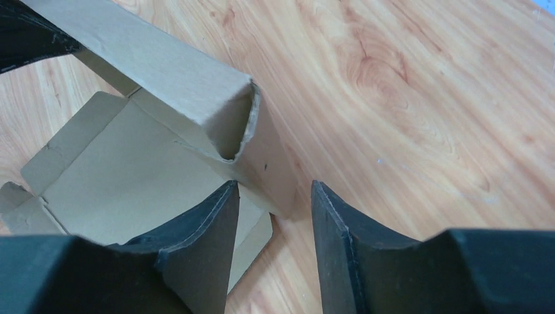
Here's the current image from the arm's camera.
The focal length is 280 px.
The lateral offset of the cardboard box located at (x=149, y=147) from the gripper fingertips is 11.6 centimeters to the left.
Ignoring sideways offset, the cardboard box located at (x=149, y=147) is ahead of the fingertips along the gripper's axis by 9.8 centimeters.
